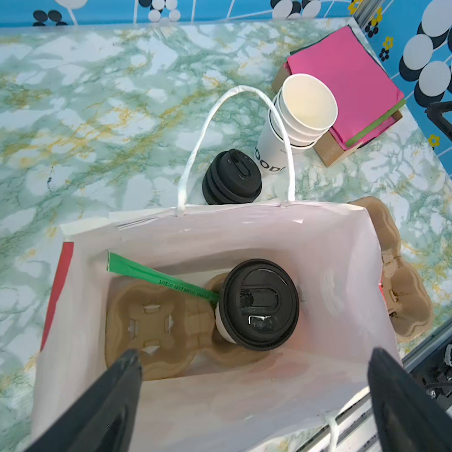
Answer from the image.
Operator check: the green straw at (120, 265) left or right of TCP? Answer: left
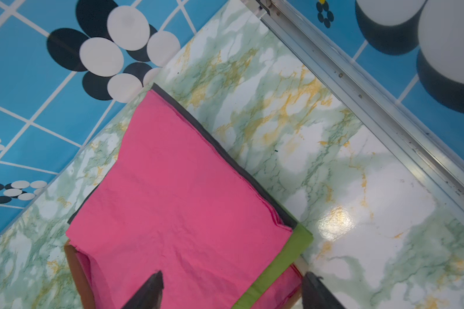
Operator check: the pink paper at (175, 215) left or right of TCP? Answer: left
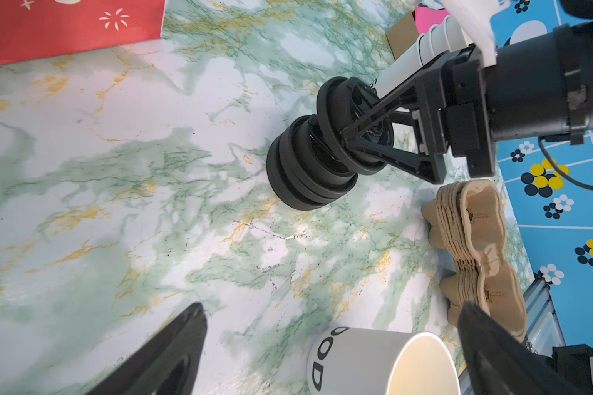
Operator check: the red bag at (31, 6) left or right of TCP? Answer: left
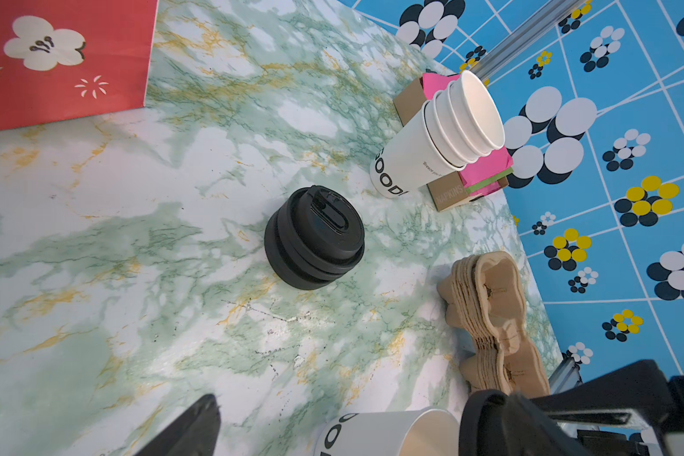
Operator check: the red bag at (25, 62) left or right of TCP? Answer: left
